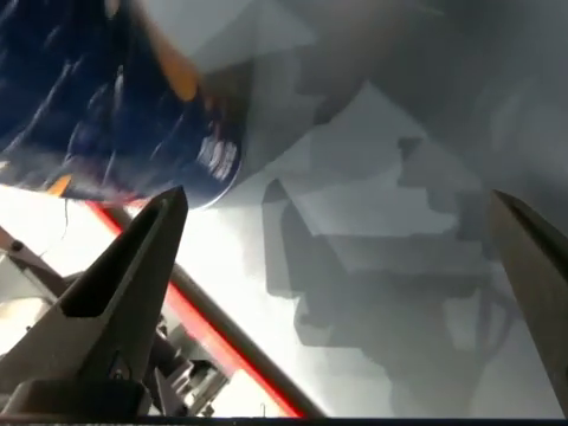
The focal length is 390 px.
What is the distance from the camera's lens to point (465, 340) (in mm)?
185

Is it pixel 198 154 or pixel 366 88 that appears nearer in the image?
pixel 198 154

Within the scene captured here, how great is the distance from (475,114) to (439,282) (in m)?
0.091

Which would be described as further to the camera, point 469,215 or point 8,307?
point 8,307

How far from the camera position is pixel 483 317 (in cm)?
18.6

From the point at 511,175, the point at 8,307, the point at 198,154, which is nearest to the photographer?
the point at 198,154

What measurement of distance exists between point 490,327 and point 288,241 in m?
0.110

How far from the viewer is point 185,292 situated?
21.0 cm

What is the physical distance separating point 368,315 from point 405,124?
0.101 meters

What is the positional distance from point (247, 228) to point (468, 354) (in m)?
0.128

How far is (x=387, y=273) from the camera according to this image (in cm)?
19.3

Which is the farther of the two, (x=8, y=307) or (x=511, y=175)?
(x=8, y=307)

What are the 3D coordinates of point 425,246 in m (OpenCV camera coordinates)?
(0.073, 0.017, 0.193)

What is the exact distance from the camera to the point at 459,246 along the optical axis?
191 mm

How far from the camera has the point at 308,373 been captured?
0.196 metres

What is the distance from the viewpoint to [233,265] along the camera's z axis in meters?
0.206

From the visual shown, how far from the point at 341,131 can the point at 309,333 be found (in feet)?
0.349

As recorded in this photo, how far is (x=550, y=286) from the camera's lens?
0.276 feet

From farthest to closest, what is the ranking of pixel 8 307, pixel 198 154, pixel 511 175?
pixel 8 307, pixel 511 175, pixel 198 154

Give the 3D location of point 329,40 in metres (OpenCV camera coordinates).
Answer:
(0.025, -0.095, 0.210)

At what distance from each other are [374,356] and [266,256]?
0.244 ft

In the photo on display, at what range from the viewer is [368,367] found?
7.48 inches

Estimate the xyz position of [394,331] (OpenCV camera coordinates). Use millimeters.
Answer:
(56, 60, 190)
